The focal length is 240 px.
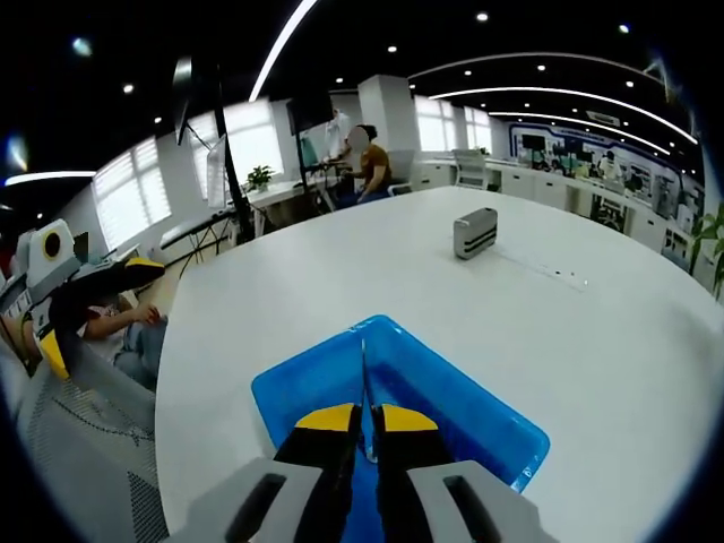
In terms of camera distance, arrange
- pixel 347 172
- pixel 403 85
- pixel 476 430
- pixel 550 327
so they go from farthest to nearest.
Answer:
pixel 403 85
pixel 347 172
pixel 550 327
pixel 476 430

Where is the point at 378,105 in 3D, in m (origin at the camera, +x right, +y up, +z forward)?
(0.193, 2.712, 2.768)

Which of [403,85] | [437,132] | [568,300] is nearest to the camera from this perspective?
[568,300]

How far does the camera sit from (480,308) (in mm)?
264

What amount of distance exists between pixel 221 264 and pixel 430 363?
56.1 cm

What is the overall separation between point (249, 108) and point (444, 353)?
4.565 meters

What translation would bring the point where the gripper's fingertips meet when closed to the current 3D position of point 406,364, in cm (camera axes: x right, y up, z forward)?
(2.8, 0.2, 5.4)

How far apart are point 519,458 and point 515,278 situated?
0.904 ft

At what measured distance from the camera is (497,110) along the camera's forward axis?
13.694 ft

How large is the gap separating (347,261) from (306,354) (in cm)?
26.6

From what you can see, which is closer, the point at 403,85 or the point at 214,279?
the point at 214,279

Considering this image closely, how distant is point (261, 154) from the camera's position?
131.20 inches

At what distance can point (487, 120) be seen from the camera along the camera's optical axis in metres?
4.683

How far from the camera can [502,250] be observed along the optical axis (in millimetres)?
384

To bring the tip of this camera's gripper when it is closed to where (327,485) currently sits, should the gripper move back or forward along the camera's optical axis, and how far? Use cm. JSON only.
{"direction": "back", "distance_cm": 8.0}

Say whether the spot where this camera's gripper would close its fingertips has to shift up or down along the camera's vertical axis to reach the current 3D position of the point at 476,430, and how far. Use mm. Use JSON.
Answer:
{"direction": "down", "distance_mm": 32}

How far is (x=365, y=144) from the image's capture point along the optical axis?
5.791ft

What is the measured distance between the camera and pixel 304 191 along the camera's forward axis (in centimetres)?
173.0

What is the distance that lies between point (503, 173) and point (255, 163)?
3.695m

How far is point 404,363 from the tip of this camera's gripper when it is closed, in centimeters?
6.2

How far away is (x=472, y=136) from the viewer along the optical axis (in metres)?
4.766

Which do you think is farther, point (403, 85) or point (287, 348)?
point (403, 85)

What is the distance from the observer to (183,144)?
8.196 feet

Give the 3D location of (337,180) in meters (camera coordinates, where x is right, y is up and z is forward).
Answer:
(-0.246, 0.968, 1.964)

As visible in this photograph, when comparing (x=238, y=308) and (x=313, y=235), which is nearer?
(x=238, y=308)

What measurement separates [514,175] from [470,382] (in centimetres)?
251.8

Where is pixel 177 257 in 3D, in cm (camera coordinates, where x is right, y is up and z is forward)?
(-325.4, 55.3, 317.0)
